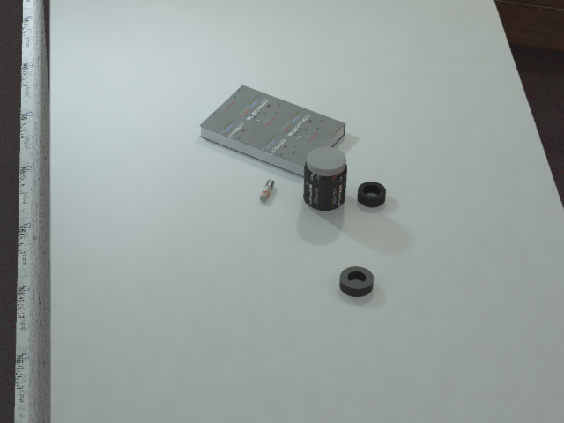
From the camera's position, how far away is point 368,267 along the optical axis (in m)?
3.20

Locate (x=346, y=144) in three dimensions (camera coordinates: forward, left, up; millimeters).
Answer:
(3469, -122, 125)

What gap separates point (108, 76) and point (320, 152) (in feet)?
1.79

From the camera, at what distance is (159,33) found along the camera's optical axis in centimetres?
373.6

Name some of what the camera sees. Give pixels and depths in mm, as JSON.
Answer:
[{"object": "book", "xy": [270, 129], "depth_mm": 3456}]

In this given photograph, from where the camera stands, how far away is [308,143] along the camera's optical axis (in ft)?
11.24

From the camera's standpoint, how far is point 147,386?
296.4cm

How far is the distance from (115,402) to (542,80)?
82.51 inches

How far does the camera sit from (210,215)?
329.8 cm

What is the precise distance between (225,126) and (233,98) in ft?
0.30

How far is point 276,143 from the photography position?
342.3 centimetres

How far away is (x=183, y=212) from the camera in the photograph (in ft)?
10.83

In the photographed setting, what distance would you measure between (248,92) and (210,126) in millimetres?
133

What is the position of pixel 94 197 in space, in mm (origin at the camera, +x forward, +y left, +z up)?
(3327, 339, 25)

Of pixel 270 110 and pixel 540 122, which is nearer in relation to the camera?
pixel 270 110

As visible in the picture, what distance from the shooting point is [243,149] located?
3.43m

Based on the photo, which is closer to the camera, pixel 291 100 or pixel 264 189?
pixel 264 189
